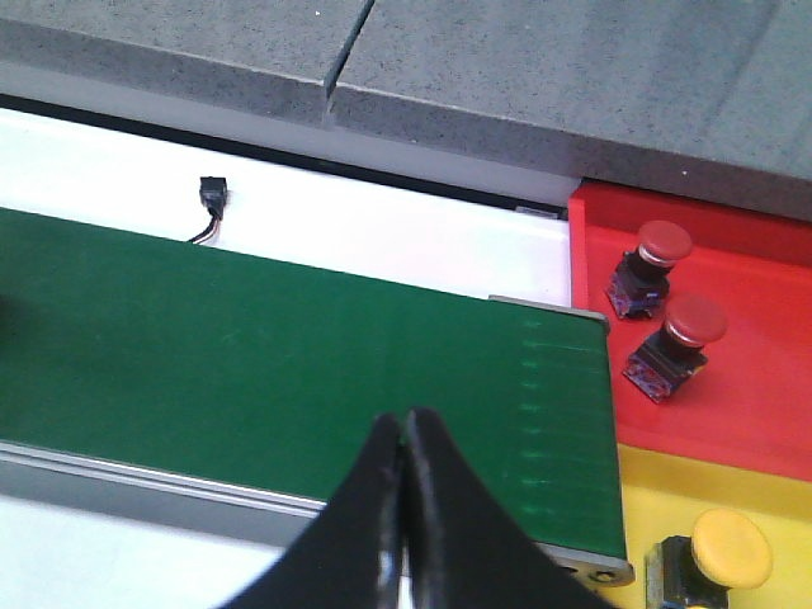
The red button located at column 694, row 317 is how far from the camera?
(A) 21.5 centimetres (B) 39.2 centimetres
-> (B) 39.2 centimetres
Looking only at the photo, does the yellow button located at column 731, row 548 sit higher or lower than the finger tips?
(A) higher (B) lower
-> (B) lower
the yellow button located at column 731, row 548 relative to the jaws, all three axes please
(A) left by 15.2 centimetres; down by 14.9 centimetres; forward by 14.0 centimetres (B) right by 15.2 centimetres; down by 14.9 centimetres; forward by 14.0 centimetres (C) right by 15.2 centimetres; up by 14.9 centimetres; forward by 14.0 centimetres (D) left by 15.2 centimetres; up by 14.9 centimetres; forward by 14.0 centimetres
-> (B) right by 15.2 centimetres; down by 14.9 centimetres; forward by 14.0 centimetres
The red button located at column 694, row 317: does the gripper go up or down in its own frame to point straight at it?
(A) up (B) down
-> (B) down
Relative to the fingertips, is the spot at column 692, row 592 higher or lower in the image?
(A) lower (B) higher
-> (A) lower
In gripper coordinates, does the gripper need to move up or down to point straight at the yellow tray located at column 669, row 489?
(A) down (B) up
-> (A) down
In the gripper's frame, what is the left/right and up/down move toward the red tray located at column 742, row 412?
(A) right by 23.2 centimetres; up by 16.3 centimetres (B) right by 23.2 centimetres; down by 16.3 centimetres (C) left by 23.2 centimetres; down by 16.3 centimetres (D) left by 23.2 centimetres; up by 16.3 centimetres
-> (B) right by 23.2 centimetres; down by 16.3 centimetres
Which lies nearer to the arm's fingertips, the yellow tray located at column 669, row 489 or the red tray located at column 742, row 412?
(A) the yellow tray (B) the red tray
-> (A) the yellow tray
